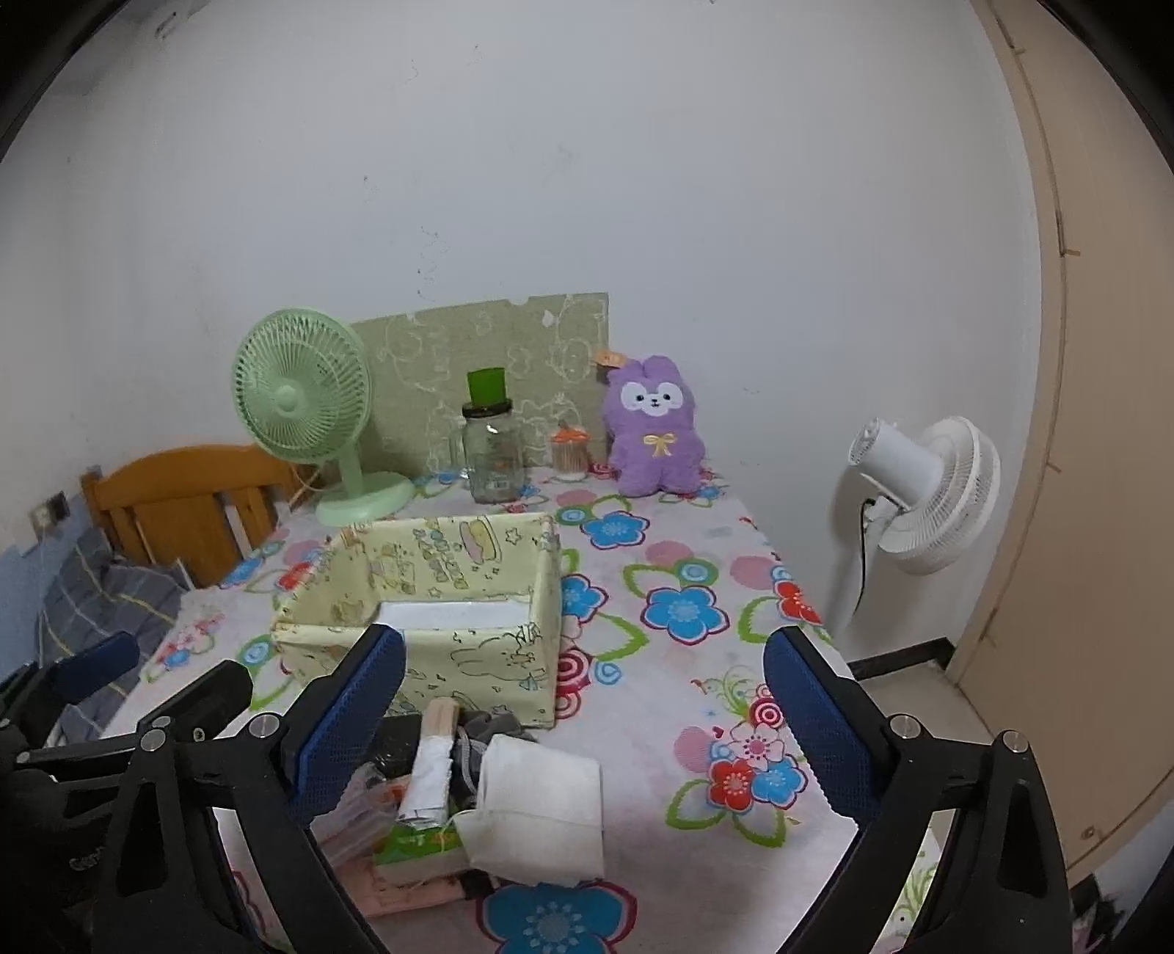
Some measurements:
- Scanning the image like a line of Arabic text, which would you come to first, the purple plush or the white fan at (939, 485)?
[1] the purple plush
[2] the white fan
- 2
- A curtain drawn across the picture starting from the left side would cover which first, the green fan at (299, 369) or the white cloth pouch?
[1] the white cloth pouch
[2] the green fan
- 2
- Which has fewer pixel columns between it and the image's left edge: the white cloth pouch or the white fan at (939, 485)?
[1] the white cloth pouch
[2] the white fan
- 1
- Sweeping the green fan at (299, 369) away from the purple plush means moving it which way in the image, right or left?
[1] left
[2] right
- 1
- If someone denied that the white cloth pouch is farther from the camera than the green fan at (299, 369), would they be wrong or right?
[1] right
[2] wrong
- 1
